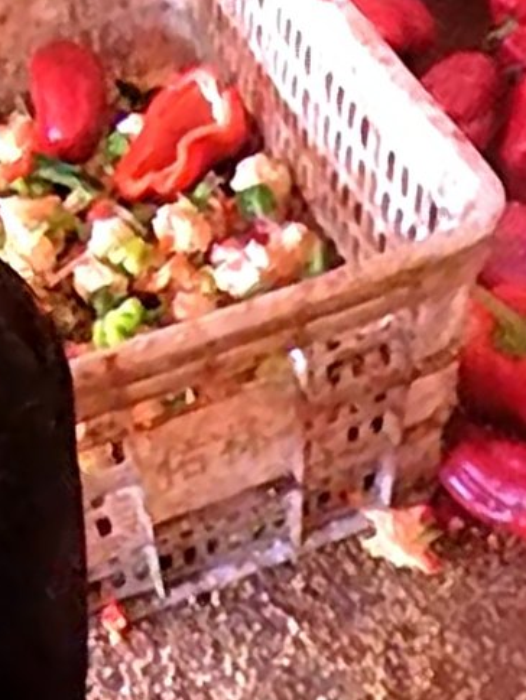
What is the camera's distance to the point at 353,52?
2.313 ft

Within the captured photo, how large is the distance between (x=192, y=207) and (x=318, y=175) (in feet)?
0.328

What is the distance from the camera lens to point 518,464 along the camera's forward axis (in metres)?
0.807

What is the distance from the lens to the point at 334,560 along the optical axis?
31.35 inches

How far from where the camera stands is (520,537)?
2.610 feet

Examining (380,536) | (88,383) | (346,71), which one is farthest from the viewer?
(380,536)

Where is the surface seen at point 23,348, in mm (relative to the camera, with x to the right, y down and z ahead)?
(-94, 0, 444)

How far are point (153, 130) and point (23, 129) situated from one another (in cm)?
13.3

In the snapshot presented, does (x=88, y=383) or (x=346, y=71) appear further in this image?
(x=346, y=71)

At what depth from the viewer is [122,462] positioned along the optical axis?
63.7cm

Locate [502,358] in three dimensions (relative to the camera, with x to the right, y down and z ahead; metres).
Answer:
(0.166, 0.005, 0.819)

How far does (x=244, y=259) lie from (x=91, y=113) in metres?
0.257

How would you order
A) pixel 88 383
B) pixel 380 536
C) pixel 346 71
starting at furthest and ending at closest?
1. pixel 380 536
2. pixel 346 71
3. pixel 88 383

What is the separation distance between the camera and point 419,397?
2.355ft

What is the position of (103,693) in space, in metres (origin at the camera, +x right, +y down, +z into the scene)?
(-0.103, 0.219, 0.746)

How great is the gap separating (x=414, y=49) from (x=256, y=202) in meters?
0.323

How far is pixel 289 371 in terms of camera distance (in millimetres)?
624

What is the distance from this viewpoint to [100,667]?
0.753 m

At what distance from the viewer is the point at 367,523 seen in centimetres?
79.9

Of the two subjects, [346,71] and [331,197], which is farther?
[331,197]

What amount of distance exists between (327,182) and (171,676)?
348 mm

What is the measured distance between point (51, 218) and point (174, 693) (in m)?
0.350

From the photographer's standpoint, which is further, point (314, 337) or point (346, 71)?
point (346, 71)
